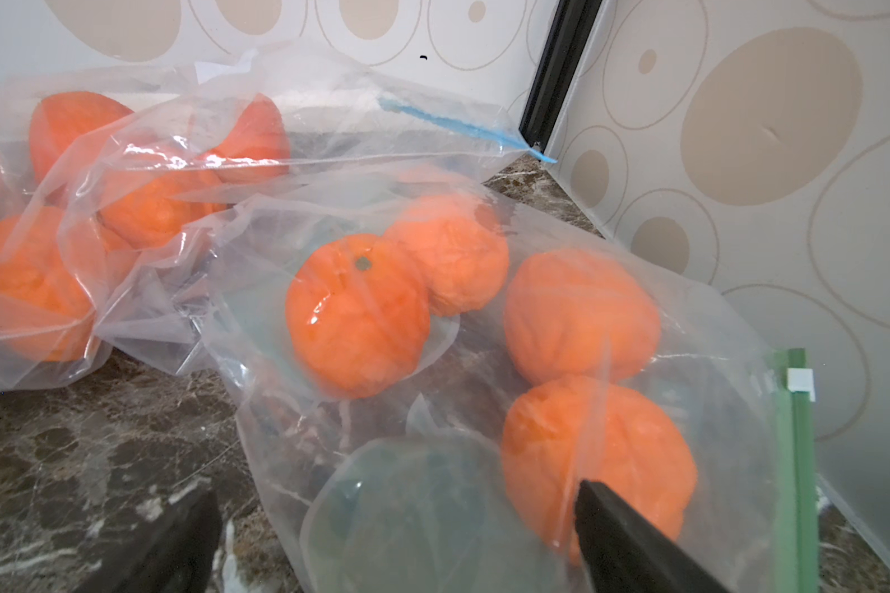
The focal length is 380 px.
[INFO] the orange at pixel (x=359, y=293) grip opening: 6.4cm
